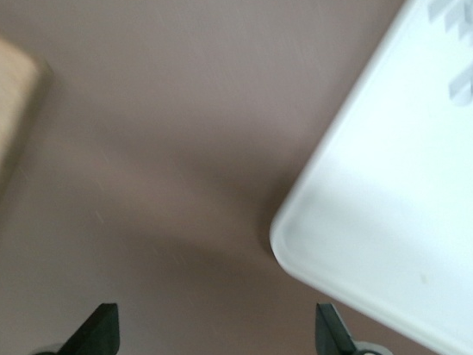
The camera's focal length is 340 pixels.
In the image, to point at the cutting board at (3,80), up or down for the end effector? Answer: Up
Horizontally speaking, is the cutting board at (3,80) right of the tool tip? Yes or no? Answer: No
